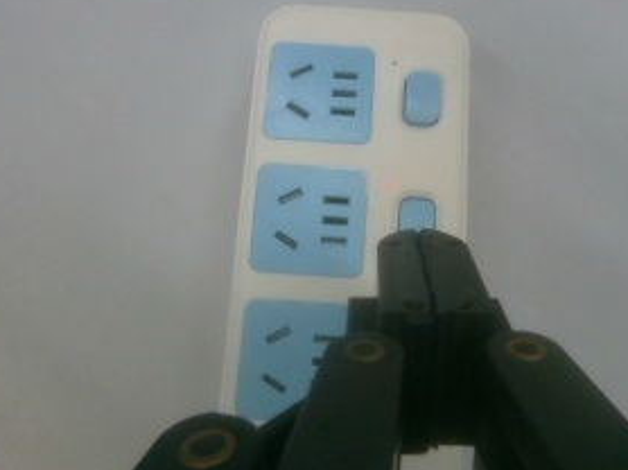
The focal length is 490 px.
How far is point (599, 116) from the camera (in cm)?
19.3
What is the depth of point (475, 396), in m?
0.08
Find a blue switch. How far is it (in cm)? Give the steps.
Position in the image: (423, 82)
Opposite edges: (403, 99), (441, 99)
Apparent size = 441 - 403 = 38 px
Physical size ~ 1.3 cm
Depth = focal length * physical size / apparent size = 490 * 1.3 / 38 = 16.8 cm
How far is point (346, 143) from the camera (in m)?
0.16
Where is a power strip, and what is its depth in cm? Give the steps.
Position in the image: (355, 150)
Opposite edges: (240, 206), (464, 231)
Apparent size = sqrt((464 - 240)**2 + (231 - 206)**2) = 225 px
Physical size ~ 7.0 cm
Depth = focal length * physical size / apparent size = 490 * 7.0 / 225 = 15.2 cm
